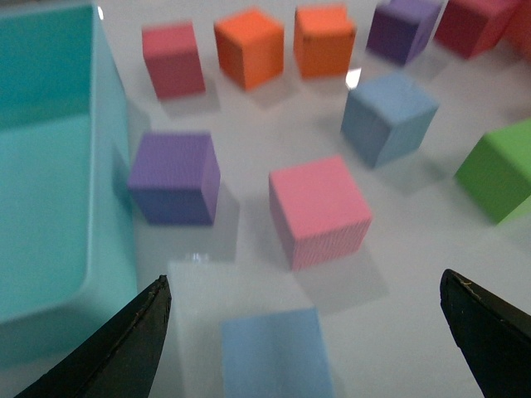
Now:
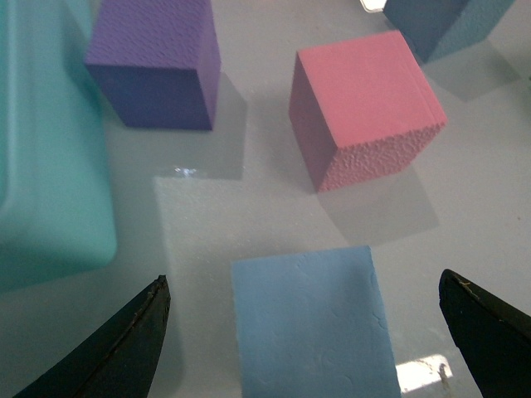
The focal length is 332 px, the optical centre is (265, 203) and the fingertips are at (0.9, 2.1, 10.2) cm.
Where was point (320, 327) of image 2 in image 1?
[281, 366]
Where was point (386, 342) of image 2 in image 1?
[327, 377]
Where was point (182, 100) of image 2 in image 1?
[191, 207]
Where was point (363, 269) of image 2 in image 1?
[312, 324]
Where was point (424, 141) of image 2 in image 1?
[362, 230]
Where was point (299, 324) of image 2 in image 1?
[266, 364]
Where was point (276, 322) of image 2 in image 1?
[250, 363]
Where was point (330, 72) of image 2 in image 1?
[291, 186]
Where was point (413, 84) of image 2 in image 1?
[349, 192]
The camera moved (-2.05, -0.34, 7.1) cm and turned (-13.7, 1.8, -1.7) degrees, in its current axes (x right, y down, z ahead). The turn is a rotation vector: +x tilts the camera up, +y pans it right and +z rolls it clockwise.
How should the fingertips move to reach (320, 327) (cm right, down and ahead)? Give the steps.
Match in image 1: (281, 366)
Lens distortion: small
Corrected for the turn = (281, 366) rotated by (13.7, -1.8, 1.7) degrees = (266, 276)
Shift in x = 266 - 320 = -54 px
Pixels from centre = 266 - 265 = 1 px
Depth = (focal length · move right - pixels from centre · move ahead) / shift = (332 · (-2.05) - 1 · 7.1) / (-54) = (-680.6 - 7.1) / (-54) = -687.7 / (-54) = 12.7 cm
Right of the camera = (x - centre x) · depth / focal length = (320 - 265) · 12.7 / 332 = 2.1 cm
Down from the camera = (y - centre y) · depth / focal length = (327 - 203) · 12.7 / 332 = 4.7 cm
From the fingertips = (right, down, depth) - fingertips = (2.1, 4.7, 12.7) - (0.9, 2.1, 10.2) = (1.2, 2.6, 2.5) cm
Between the fingers? no
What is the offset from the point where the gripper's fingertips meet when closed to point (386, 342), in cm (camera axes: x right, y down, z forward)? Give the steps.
Match in image 1: (327, 377)
Lens distortion: small
Corrected for the turn = (327, 377) rotated by (13.7, -1.8, 1.7) degrees = (308, 286)
Shift in x = 308 - 386 = -78 px
Pixels from centre = 308 - 265 = 43 px
Depth = (focal length · move right - pixels from centre · move ahead) / shift = (332 · (-2.05) - 43 · 7.1) / (-78) = (-680.6 - 305.3) / (-78) = -985.9 / (-78) = 12.6 cm
Right of the camera = (x - centre x) · depth / focal length = (386 - 265) · 12.6 / 332 = 4.6 cm
Down from the camera = (y - centre y) · depth / focal length = (342 - 203) · 12.6 / 332 = 5.3 cm
From the fingertips = (right, down, depth) - fingertips = (4.6, 5.3, 12.6) - (0.9, 2.1, 10.2) = (3.7, 3.2, 2.4) cm
Between the fingers? no
